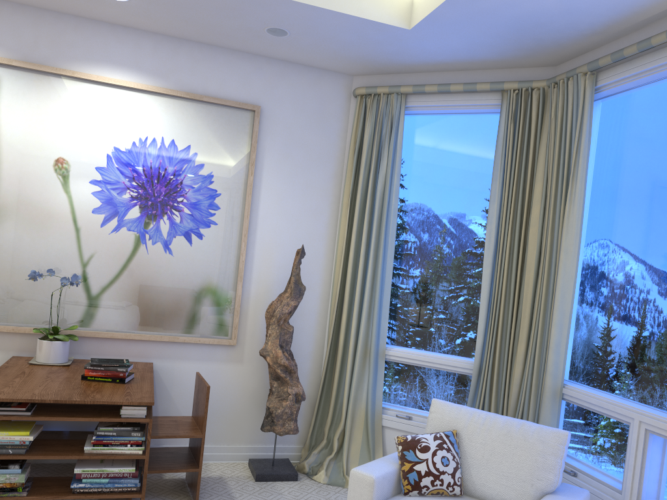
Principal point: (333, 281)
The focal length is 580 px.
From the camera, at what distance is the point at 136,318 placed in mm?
3361

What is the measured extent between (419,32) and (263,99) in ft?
3.49

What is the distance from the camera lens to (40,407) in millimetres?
2547

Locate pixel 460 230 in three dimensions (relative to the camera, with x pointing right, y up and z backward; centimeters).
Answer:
(76, 30, -345)

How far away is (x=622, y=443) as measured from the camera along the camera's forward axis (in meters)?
2.52

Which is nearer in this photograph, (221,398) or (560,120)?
(560,120)

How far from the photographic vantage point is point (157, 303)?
3.39m

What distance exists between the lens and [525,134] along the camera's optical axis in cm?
317

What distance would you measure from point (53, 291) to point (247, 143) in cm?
140

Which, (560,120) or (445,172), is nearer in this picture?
(560,120)

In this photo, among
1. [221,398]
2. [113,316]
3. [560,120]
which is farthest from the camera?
[221,398]

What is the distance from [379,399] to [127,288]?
5.37 feet

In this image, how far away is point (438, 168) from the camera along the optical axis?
351 cm

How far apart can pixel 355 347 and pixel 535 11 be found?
2043 mm

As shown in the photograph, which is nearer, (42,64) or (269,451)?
(42,64)

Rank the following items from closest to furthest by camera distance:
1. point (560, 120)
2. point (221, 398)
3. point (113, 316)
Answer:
point (560, 120) < point (113, 316) < point (221, 398)

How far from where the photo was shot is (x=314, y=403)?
147 inches

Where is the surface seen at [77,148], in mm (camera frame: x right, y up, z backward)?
(-1423, 740, -3212)

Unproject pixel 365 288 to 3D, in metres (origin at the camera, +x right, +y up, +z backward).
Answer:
(0.20, -0.04, -3.52)

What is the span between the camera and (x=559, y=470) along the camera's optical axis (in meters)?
2.36

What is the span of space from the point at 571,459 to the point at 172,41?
10.2ft

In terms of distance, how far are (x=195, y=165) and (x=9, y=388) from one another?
1.57 meters

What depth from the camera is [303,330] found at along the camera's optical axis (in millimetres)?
3685
